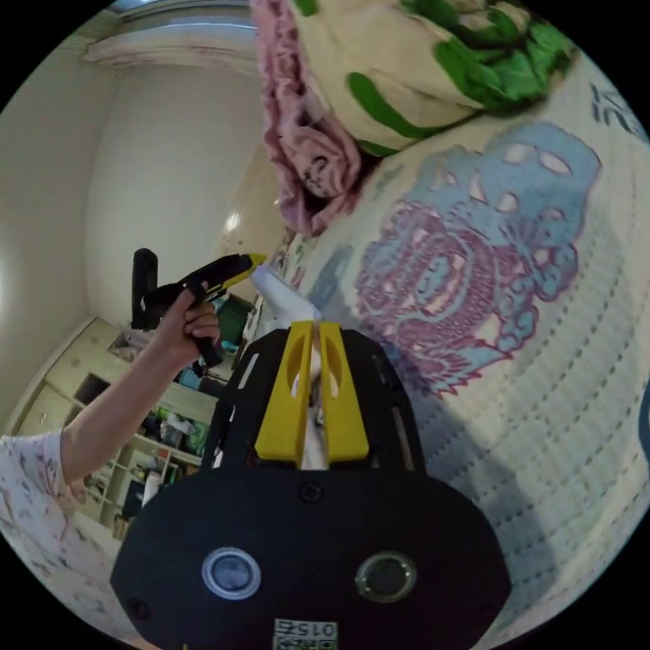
[request] How far is the point at (178, 178) from me, looking through this camera?
[reply] 230 centimetres
[request] From where this photo was taken, how far away is the point at (200, 165)?
[reply] 228 centimetres
[request] Depth reading at the point at (166, 186)?
[reply] 232 centimetres
[request] Depth of the point at (209, 398) from the viewer?
[reply] 395 centimetres
[request] So how far is the point at (209, 398) from the point at (207, 415)?
[reply] 47 centimetres
[request] Tell me the distance from the viewpoint to the point at (176, 455).
[reply] 284 centimetres
[request] Quick one: depth of the point at (210, 203)?
[reply] 267 centimetres
[request] Can you tell how far the point at (207, 415) is from the camera?
[reply] 355 centimetres
